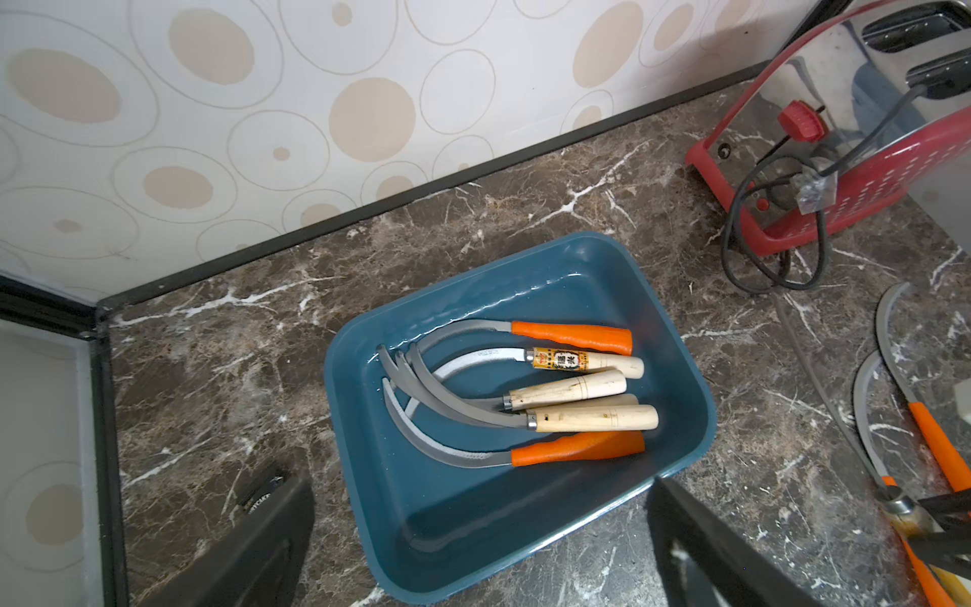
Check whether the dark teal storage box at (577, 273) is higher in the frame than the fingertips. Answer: yes
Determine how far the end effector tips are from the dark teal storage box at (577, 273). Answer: roughly 37.6 cm
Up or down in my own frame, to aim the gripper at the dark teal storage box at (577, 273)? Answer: down
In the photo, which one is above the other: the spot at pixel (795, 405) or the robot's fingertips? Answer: the spot at pixel (795, 405)
